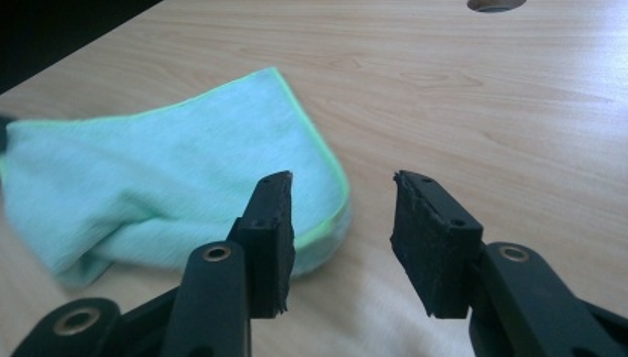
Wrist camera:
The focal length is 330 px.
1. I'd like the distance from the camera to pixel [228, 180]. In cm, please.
22.3
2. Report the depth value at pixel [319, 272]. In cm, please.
16.5
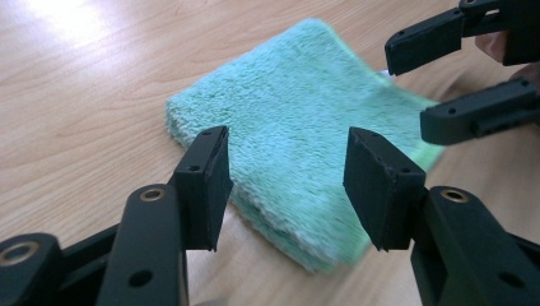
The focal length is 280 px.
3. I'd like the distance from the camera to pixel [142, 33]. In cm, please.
20.3
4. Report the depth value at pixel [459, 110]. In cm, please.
11.9
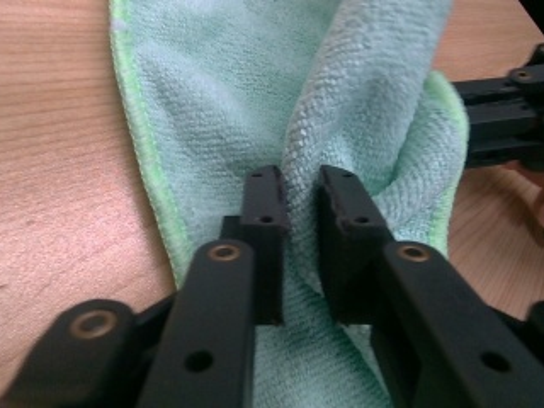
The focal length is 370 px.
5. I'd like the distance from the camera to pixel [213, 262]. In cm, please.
7.0
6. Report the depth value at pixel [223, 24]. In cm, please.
13.6
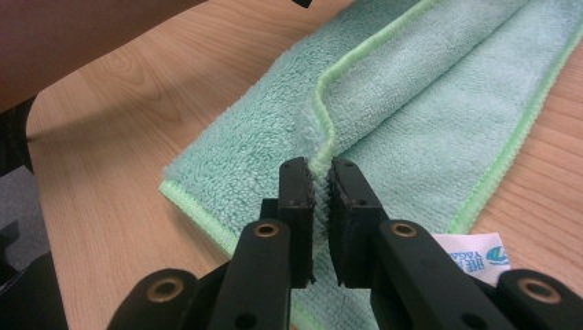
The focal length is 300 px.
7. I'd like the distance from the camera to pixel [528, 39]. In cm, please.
16.2
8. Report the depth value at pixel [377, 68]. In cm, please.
13.5
